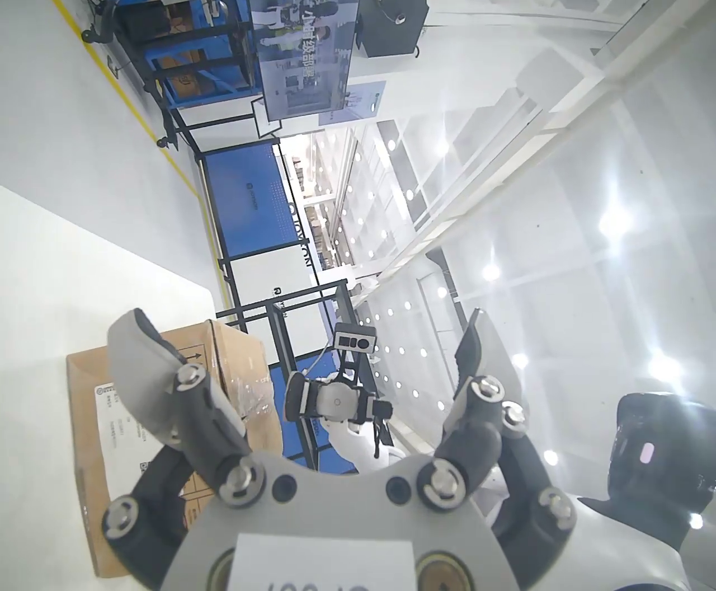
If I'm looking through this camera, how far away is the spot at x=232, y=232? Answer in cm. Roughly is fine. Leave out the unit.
322
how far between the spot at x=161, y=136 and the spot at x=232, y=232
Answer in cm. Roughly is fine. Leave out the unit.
114
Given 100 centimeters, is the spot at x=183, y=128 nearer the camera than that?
nope
